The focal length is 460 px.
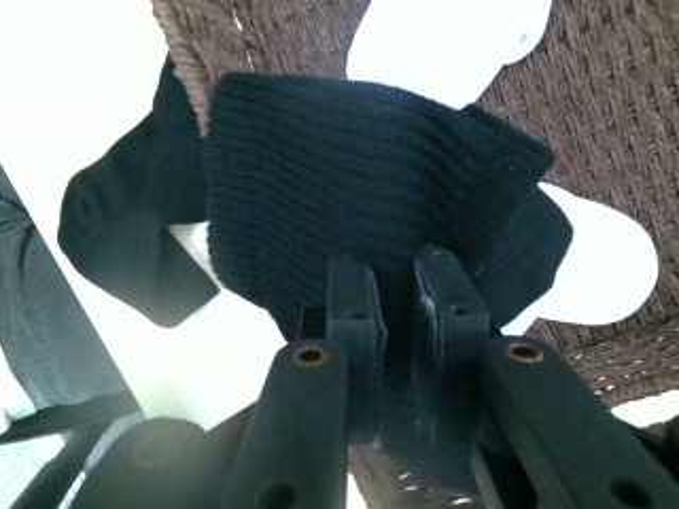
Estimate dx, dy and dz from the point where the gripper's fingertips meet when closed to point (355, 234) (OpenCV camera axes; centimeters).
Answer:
(-0.6, -1.2, 1.2)

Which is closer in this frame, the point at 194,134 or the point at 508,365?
the point at 508,365

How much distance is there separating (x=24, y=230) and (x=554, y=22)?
19.46 inches

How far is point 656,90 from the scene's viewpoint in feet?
0.852

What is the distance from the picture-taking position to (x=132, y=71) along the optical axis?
0.294 m

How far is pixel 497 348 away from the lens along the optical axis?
0.072m

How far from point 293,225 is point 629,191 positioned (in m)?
0.235

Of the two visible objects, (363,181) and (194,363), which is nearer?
(363,181)

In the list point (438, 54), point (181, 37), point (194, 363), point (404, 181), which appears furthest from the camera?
point (194, 363)

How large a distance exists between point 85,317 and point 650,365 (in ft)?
1.482

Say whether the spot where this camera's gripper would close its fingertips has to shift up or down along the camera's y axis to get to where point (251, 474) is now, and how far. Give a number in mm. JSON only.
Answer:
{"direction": "down", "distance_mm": 17}

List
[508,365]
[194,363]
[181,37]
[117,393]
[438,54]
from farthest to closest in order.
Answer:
[117,393]
[194,363]
[438,54]
[181,37]
[508,365]

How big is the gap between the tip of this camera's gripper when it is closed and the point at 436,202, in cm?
2.6

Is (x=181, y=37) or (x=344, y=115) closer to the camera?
(x=344, y=115)

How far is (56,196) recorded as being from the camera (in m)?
0.322

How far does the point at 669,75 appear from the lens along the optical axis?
10.13 inches

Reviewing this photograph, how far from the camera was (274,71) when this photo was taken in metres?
0.279

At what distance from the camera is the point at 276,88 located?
0.130 m

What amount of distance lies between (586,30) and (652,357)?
191mm

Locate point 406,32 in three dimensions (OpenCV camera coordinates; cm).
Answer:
(3.8, -12.5, 25.7)

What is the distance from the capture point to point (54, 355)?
1.449 feet

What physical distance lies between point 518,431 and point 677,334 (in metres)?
0.279

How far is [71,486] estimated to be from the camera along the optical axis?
22.45 inches

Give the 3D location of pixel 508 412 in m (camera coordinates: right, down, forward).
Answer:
(0.023, 0.021, 0.062)

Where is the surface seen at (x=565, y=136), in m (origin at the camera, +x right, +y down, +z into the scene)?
(0.135, -0.071, 0.273)

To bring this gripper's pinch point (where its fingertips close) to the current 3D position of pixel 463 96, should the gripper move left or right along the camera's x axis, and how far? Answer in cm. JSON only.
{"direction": "right", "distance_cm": 6.2}

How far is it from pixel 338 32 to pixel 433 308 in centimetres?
23.5
